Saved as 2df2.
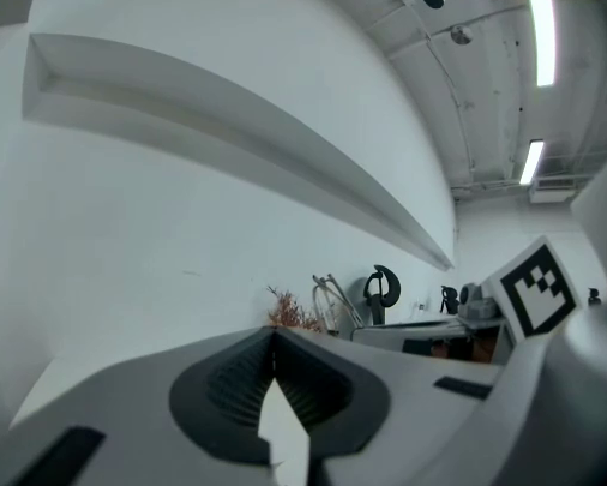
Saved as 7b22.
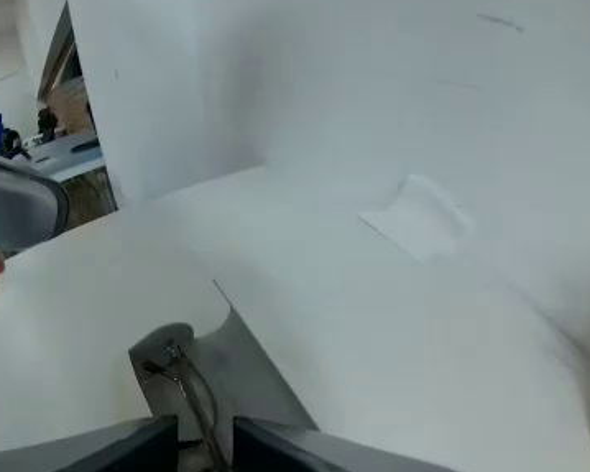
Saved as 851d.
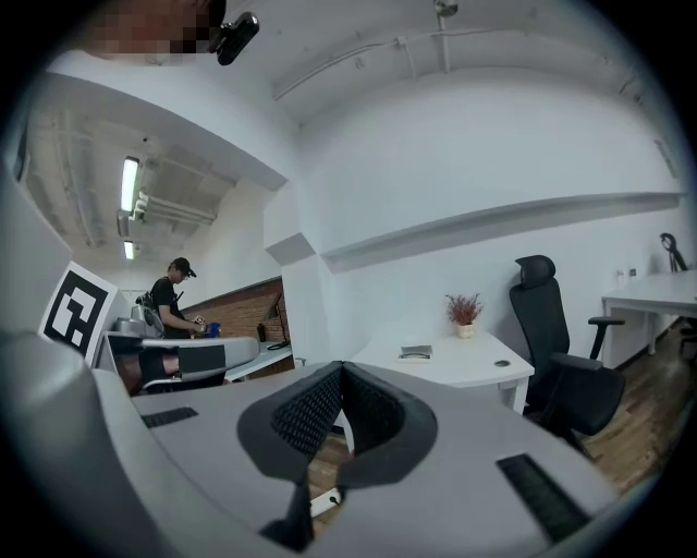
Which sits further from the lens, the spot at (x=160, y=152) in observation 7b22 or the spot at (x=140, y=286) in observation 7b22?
Looks like the spot at (x=160, y=152) in observation 7b22.
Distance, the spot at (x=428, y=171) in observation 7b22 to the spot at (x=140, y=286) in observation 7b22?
Straight line: 373 mm.
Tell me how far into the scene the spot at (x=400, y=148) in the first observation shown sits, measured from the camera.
It's about 955 mm away.
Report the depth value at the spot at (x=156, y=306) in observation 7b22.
I'd estimate 189 mm.
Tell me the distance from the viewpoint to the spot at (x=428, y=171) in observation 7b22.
About 336 mm from the camera.
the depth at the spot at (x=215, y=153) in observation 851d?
Roughly 767 mm.
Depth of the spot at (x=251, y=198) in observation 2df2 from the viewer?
The depth is 497 mm.
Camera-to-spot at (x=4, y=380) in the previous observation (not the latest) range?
I'd say 86 mm.
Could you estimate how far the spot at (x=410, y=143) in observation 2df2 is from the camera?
I'd estimate 1158 mm.
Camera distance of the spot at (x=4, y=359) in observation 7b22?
Its depth is about 100 mm.
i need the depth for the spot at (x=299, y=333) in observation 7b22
About 193 mm.
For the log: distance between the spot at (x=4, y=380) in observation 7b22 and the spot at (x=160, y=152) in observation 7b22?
I get 586 mm.
